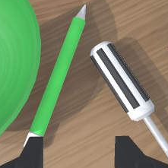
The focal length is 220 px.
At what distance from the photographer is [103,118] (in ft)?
0.699

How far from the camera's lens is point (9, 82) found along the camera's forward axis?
0.673 ft

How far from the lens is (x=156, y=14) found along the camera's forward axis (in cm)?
23.0

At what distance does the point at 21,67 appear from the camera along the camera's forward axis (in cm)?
19.9

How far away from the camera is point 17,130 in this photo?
20.9cm

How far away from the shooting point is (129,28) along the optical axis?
227 mm

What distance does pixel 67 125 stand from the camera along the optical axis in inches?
8.31

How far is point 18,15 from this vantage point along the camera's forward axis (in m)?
0.195
